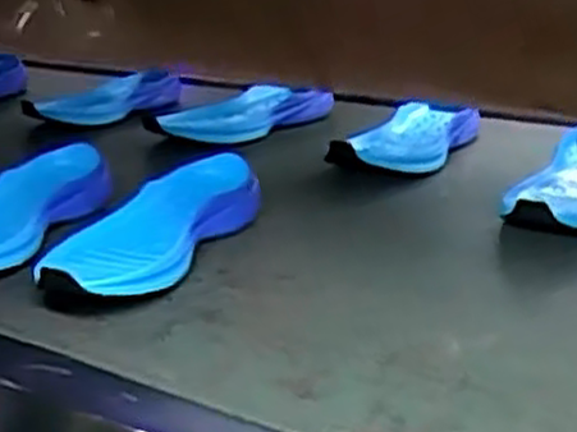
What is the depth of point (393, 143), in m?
0.987
